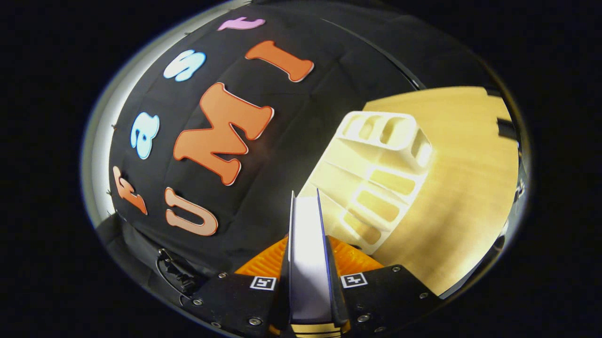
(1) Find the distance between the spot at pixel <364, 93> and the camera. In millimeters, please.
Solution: 630
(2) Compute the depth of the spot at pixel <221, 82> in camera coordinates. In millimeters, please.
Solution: 406
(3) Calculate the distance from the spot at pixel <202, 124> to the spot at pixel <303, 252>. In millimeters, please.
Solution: 556
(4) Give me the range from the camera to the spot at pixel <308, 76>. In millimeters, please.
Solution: 510
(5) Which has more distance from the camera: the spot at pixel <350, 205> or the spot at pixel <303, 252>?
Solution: spot at pixel <350, 205>
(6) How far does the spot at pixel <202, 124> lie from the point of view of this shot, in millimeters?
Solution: 433
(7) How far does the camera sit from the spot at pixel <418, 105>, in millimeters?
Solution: 368
